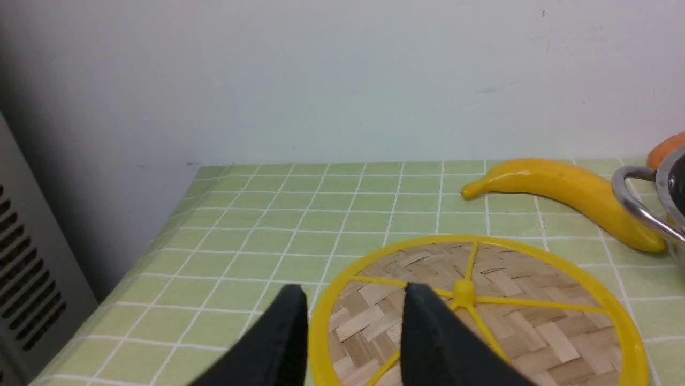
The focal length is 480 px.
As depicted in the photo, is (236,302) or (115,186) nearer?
(236,302)

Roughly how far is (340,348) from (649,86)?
411 millimetres

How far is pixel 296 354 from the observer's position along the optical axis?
0.096 metres

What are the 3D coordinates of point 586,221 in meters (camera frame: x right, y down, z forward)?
(0.205, 0.019, 0.412)

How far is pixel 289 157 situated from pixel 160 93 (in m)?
0.161

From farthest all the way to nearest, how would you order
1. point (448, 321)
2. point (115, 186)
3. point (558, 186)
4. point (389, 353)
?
point (115, 186) > point (558, 186) > point (389, 353) > point (448, 321)

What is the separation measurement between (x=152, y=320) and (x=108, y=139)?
1.017ft

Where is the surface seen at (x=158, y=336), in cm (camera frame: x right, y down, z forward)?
(-13.3, 9.8, 34.7)

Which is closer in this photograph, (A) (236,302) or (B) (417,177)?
(A) (236,302)

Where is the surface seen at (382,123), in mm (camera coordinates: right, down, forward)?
(42, -85, 538)

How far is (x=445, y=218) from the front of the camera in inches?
17.07

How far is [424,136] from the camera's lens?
53.9cm

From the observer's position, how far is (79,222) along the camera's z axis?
663 mm

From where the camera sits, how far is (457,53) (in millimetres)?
489

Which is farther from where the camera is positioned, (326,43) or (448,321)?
(326,43)

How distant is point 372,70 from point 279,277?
245 millimetres

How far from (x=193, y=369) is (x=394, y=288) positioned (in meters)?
0.147

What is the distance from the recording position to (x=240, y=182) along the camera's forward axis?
52.7cm

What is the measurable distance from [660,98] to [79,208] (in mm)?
700

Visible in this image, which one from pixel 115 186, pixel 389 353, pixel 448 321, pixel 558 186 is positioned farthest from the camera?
pixel 115 186

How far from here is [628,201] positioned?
322 millimetres

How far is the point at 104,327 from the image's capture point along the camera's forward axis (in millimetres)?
360

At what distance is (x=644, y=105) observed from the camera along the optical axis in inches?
19.43
